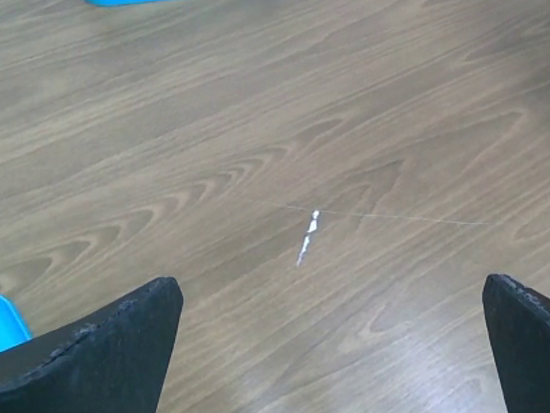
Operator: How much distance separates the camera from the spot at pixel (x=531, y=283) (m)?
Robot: About 0.415 m from the camera.
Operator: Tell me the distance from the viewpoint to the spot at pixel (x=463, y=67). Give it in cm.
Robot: Around 49.8 cm.
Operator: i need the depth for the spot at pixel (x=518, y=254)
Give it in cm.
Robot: 42.4 cm.
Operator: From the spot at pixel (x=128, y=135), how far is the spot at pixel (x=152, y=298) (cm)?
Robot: Around 33.4 cm, point to point.
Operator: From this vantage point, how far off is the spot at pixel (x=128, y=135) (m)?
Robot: 0.443 m, roughly.
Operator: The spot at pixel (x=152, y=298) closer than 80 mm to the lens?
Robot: Nope.
